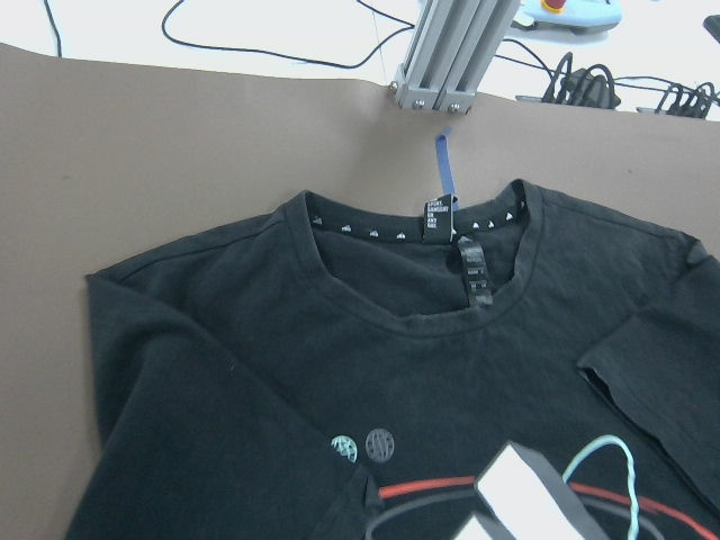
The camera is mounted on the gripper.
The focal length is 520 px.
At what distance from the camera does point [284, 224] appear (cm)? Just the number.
35.7

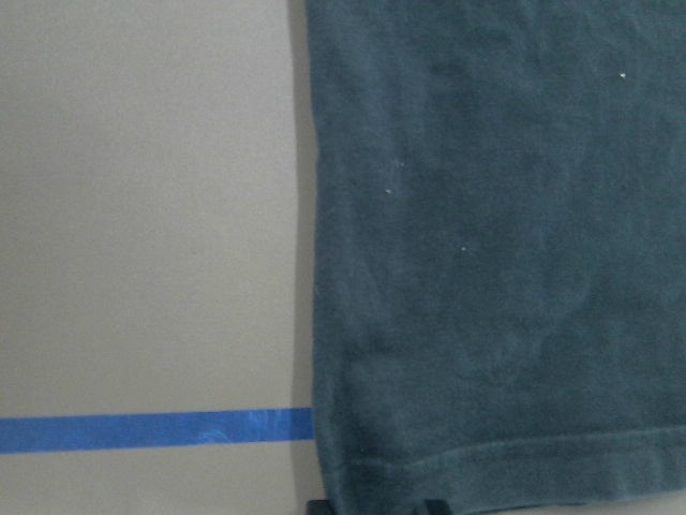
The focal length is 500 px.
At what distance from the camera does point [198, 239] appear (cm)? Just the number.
15.7

